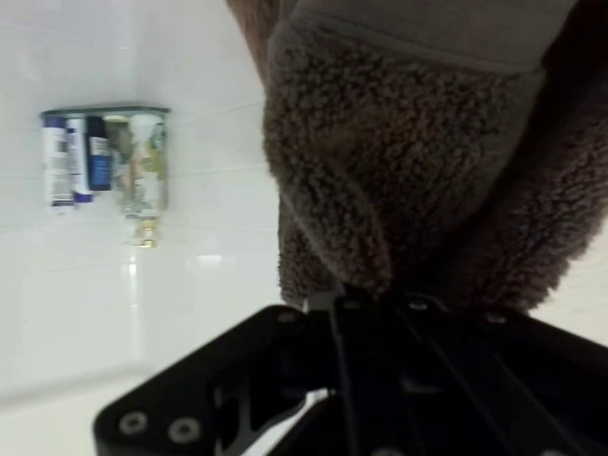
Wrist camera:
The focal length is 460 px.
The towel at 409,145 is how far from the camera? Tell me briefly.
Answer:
6.0 inches from the camera.
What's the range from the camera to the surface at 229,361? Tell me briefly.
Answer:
4.0 inches.
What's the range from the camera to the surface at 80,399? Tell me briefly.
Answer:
Roughly 43.7 inches from the viewpoint.
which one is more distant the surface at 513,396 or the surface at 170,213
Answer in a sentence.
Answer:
The surface at 170,213 is the more distant one.
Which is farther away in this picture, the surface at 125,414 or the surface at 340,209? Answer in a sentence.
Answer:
That would be the surface at 340,209.
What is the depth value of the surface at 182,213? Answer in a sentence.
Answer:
It's roughly 41.3 inches from the lens.
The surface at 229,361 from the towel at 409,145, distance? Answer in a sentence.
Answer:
I'd say 3.6 inches.
